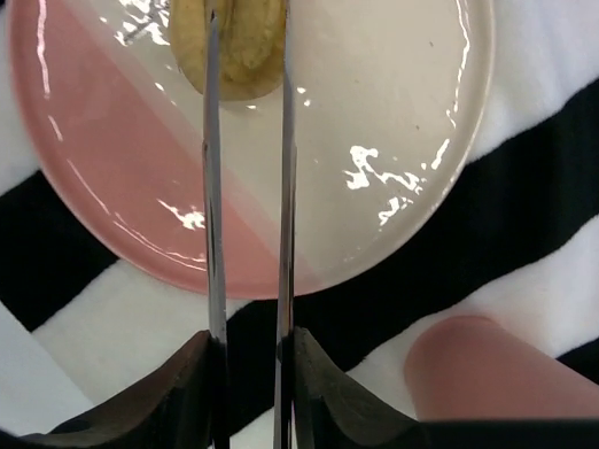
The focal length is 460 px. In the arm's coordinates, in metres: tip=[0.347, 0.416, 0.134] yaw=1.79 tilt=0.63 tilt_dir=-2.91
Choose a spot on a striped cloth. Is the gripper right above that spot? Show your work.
Striped cloth: at (528, 244)
Spot straight below the gripper: (261, 277)
Offset right in the picture ≈ 0.134 m
Offset up in the picture ≈ 0.016 m
Picture right, in the arm's axes = (cos(yaw), sin(yaw)) = (cos(1.79), sin(1.79)) = (-0.217, 0.976)
Picture up, in the arm's axes = (-sin(yaw), cos(yaw)) = (-0.976, -0.217)
Move = offset right × picture right + offset up × picture up = 0.134 × (-0.217, 0.976) + 0.016 × (-0.976, -0.217) = (-0.045, 0.127) m
Target = tip + move = (0.347, 0.416) + (-0.045, 0.127) = (0.302, 0.543) m
Length of the move = √((-0.045)² + 0.127²) = 0.135 m
Lined up (within 0.02 m)? 0.135 ≥ 0.02, so no
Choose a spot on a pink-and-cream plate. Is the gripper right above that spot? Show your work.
Pink-and-cream plate: at (394, 74)
Spot straight below the gripper: (261, 277)
Offset right in the picture ≈ 0.061 m
Offset up in the picture ≈ 0.094 m
Picture right, in the arm's axes = (cos(yaw), sin(yaw)) = (cos(1.79), sin(1.79)) = (-0.217, 0.976)
Picture up, in the arm's axes = (-sin(yaw), cos(yaw)) = (-0.976, -0.217)
Move = offset right × picture right + offset up × picture up = 0.061 × (-0.217, 0.976) + 0.094 × (-0.976, -0.217) = (-0.105, 0.039) m
Target = tip + move = (0.347, 0.416) + (-0.105, 0.039) = (0.242, 0.455) m
Length of the move = √((-0.105)² + 0.039²) = 0.112 m
Lined up (within 0.02 m)? 0.112 ≥ 0.02, so no
